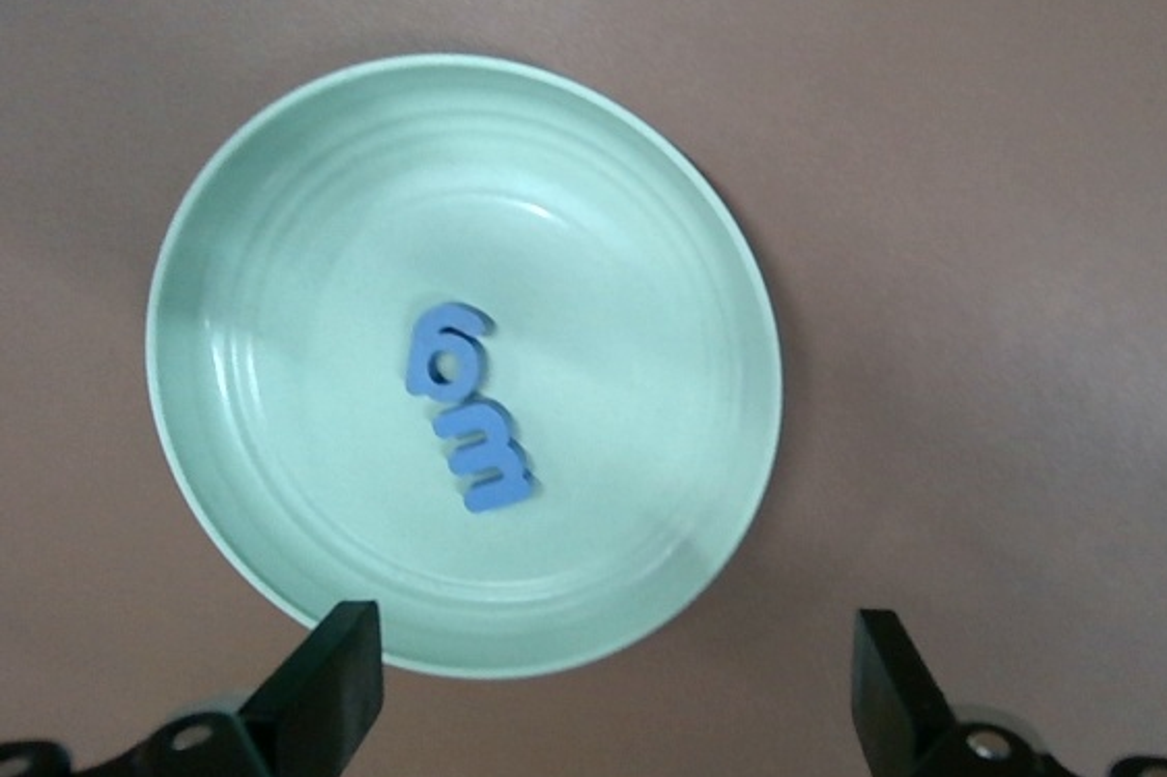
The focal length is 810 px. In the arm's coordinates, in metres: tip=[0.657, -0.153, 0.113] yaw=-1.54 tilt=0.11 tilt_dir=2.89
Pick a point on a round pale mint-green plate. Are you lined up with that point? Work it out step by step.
Round pale mint-green plate: pixel (407, 185)
Spot straight below the gripper: (649, 465)
Gap right in the picture: about -0.076 m
Gap up in the picture: about 0.094 m
Picture right, in the arm's axes = (cos(yaw), sin(yaw)) = (cos(-1.54), sin(-1.54)) = (0.031, -1.000)
Picture up, in the arm's axes = (-sin(yaw), cos(yaw)) = (1.000, 0.031)
Move = gap right * picture right + gap up * picture up = -0.076 * (0.031, -1.000) + 0.094 * (1.000, 0.031) = (0.092, 0.079) m
New position = tip + move = (0.657, -0.153) + (0.092, 0.079) = (0.749, -0.074) m
Distance to move = sqrt(0.092^2 + 0.079^2) = 0.121 m
Lined up (within 0.02 m)? 0.121 >= 0.02, so no
